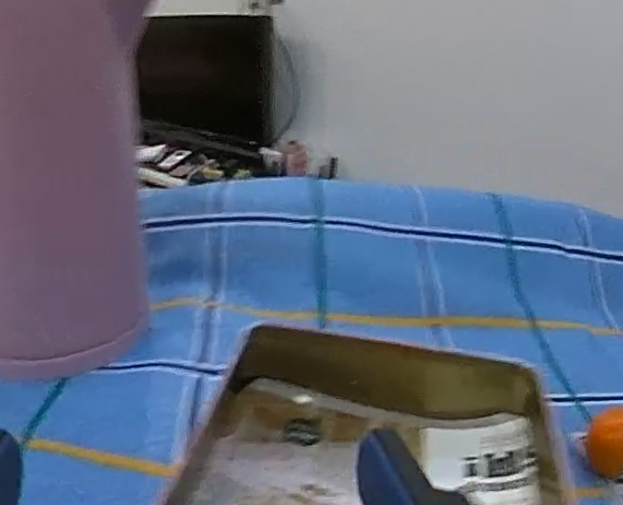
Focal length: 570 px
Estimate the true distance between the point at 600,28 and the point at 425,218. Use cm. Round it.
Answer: About 118cm apart.
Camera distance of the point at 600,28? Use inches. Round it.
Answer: About 49in from the camera.
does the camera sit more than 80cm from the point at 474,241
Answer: No.
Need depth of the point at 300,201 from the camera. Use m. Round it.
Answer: I'd say 0.44m.
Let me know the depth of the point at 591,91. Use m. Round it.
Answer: About 1.30m.
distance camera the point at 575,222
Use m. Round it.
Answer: About 0.46m from the camera.
